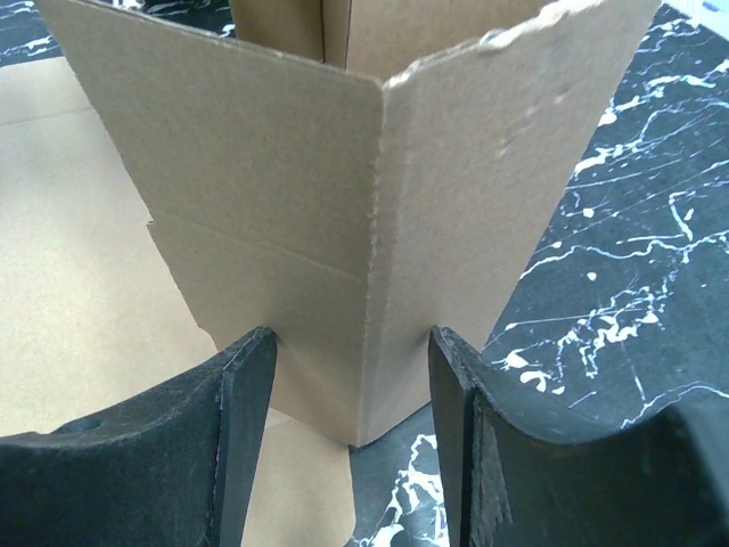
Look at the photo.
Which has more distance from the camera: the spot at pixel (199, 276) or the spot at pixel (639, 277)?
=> spot at pixel (639, 277)
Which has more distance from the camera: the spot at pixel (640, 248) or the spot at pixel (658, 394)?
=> spot at pixel (640, 248)
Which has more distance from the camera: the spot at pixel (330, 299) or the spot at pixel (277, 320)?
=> spot at pixel (277, 320)
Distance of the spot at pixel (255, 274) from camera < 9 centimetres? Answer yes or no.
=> No.
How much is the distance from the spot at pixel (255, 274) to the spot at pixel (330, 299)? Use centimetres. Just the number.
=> 2.2
